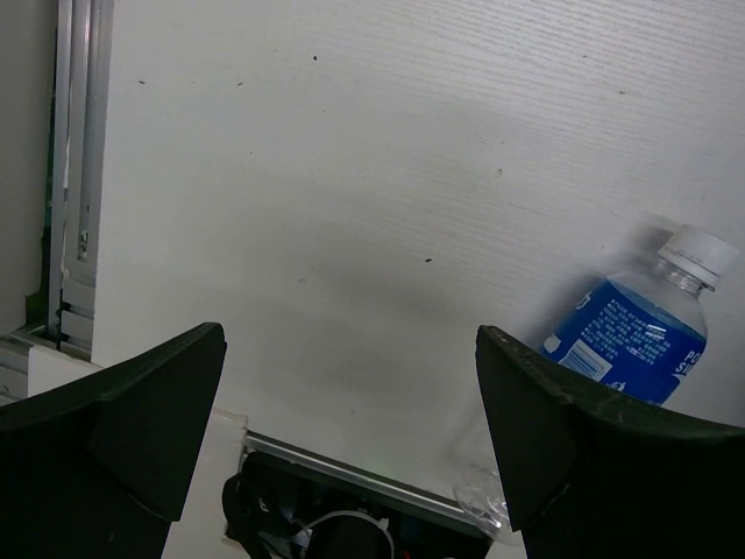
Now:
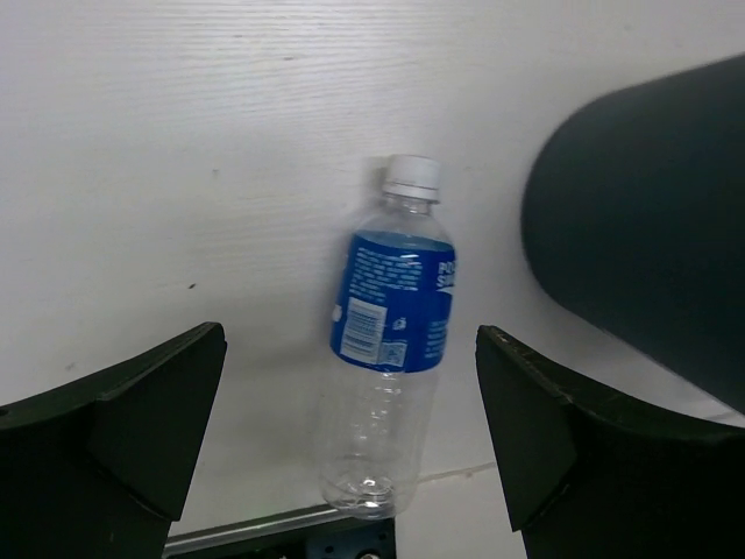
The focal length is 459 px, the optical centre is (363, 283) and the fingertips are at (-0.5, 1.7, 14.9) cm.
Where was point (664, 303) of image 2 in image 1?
out of view
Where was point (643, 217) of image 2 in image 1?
out of view
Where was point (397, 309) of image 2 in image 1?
[622, 372]
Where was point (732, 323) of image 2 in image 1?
out of view
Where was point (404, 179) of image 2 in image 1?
[691, 255]
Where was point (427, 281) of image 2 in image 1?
[667, 361]
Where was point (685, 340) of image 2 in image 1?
out of view
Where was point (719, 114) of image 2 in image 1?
out of view
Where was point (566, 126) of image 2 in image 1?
out of view
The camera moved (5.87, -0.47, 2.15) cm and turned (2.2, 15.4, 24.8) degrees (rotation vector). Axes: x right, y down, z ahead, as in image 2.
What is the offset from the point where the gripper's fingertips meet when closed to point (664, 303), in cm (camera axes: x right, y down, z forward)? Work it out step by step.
Match in image 1: out of view, so can't triangulate
Depth by eye ≈ 19.1 cm
Right of the camera ≈ 12.7 cm
Down from the camera ≈ 0.8 cm
Offset = (right, down, depth) - fingertips = (12.7, 0.8, 19.1) - (-0.5, 1.7, 14.9) = (13.2, -0.9, 4.2) cm
Between the fingers? no
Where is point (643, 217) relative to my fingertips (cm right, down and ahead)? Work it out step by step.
Match in image 1: out of view, so can't triangulate
Depth by eye ≈ 19.6 cm
Right of the camera ≈ 12.1 cm
Down from the camera ≈ -2.9 cm
Offset = (right, down, depth) - fingertips = (12.1, -2.9, 19.6) - (-0.5, 1.7, 14.9) = (12.6, -4.6, 4.7) cm
Between the fingers? no
